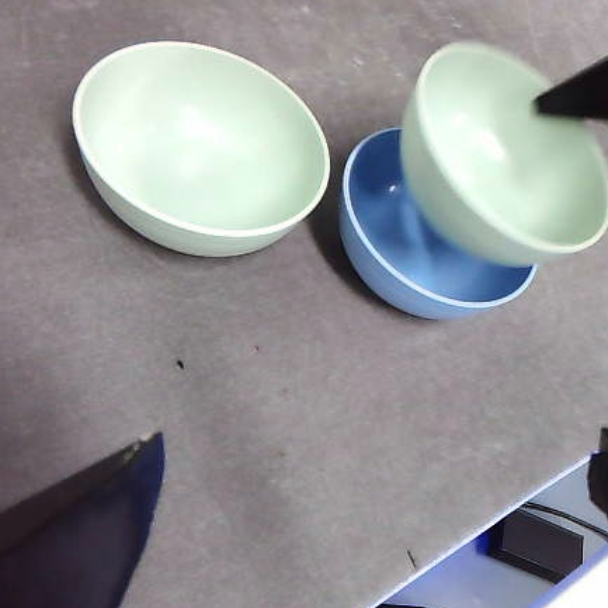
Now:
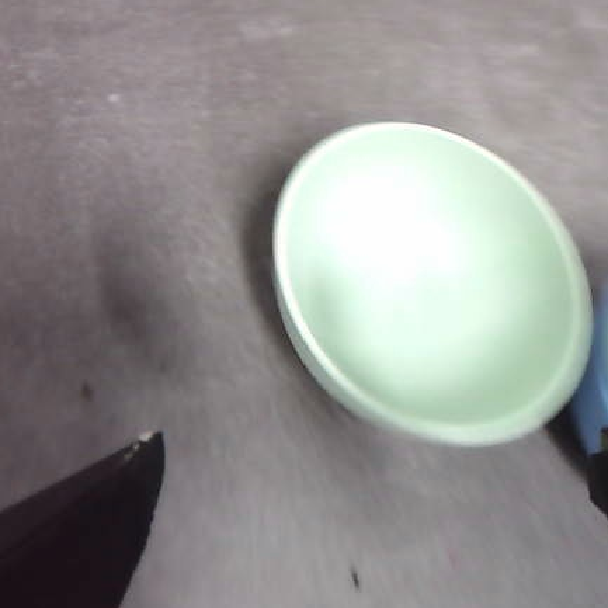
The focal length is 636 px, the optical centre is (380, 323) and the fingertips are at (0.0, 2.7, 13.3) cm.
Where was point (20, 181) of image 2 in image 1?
out of view
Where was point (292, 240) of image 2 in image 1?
[89, 131]
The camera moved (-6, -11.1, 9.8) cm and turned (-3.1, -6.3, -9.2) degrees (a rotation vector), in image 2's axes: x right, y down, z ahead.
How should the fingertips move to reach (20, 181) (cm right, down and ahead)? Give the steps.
Same point in image 1: out of view, so can't triangulate
Estimated depth ~ 26.2 cm
Right of the camera = (x - centre x) * depth / focal length = (20 - 380) * 26.2 / 636 = -14.8 cm
Down from the camera = (y - centre y) * depth / focal length = (181 - 323) * 26.2 / 636 = -5.8 cm
From the fingertips = (right, down, depth) - fingertips = (-14.8, -5.8, 26.2) - (0.0, 2.7, 13.3) = (-14.8, -8.5, 12.9) cm
Between the fingers? no
